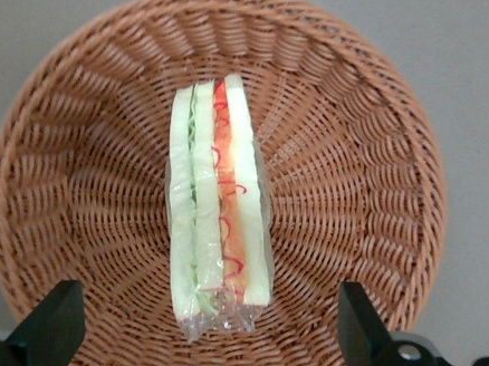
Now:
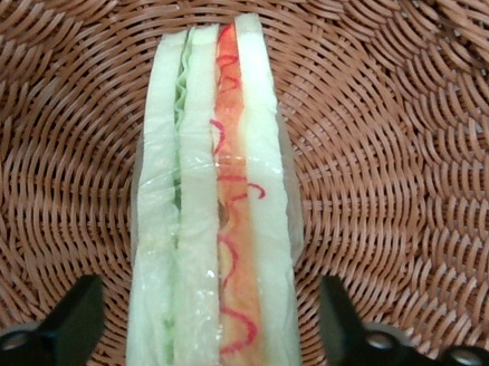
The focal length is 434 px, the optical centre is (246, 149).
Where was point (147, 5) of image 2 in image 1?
[165, 68]
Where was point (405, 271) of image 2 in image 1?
[357, 245]
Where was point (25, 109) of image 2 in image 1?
[82, 144]
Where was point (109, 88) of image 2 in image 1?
[141, 126]
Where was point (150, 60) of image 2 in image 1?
[168, 107]
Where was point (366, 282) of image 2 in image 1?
[329, 254]
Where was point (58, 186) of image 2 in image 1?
[107, 196]
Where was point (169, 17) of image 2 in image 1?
[180, 76]
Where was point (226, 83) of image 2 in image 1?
[220, 122]
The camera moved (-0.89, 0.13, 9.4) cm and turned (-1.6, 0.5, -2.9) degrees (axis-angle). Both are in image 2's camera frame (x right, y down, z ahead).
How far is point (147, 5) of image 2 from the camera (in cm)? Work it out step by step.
Match in image 1: (165, 68)
Lens distortion: small
With the camera's turn undone = (165, 68) rotated by (1.6, -0.5, 2.9) degrees = (165, 51)
Parallax in y = 51 - 5 = 46 px
Pixels from centre = 51 - 149 = -98 px
Depth = (focal length · move down - pixels from centre · move ahead) / parallax = (434 · 0.13 - (-98) · 9.4) / 46 = (56.42 - (-921.2)) / 46 = 977.62 / 46 = 21.3 cm
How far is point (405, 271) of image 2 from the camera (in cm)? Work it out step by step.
Match in image 1: (357, 245)
Lens distortion: small
With the camera's turn undone = (357, 245) rotated by (1.6, -0.5, 2.9) degrees = (348, 238)
Parallax in x = 348 - 405 = -57 px
Pixels from centre = 348 - 246 = 102 px
Depth = (focal length · move right - pixels from centre · move ahead) / parallax = (434 · (-0.89) - 102 · 9.4) / (-57) = (-386.26 - 958.8) / (-57) = -1345.06 / (-57) = 23.6 cm
